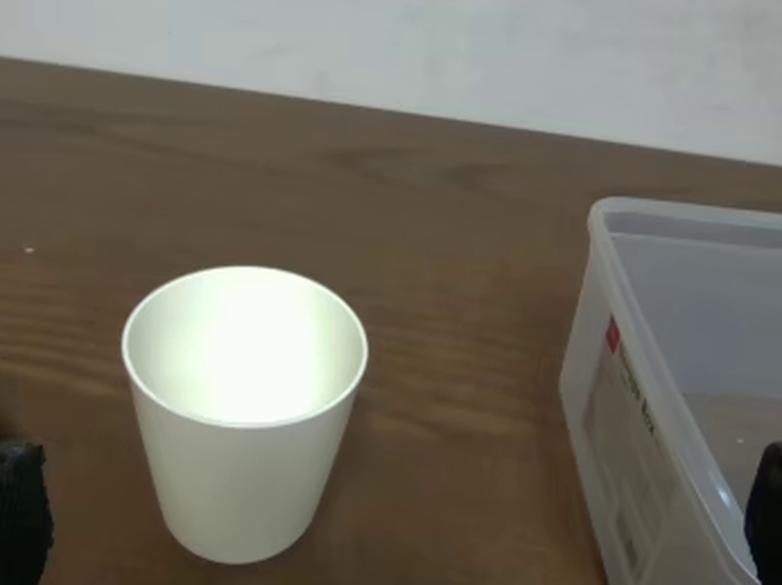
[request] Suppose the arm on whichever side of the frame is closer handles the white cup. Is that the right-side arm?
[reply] no
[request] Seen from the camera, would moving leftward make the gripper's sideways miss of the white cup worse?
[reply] no
